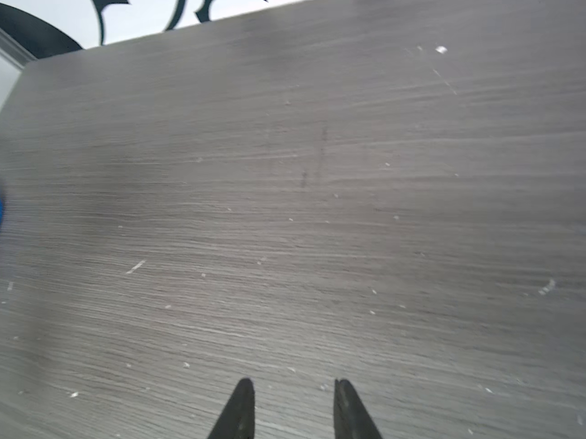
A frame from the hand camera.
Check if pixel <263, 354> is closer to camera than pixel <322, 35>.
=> yep
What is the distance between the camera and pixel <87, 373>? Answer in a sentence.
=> It's 11.1 inches away.
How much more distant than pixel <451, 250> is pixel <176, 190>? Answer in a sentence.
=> It's 4.4 inches deeper.
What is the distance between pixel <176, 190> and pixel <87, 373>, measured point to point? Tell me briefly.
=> 7.1 inches
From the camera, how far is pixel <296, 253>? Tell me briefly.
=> Around 10.1 inches.
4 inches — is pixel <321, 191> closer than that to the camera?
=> nope
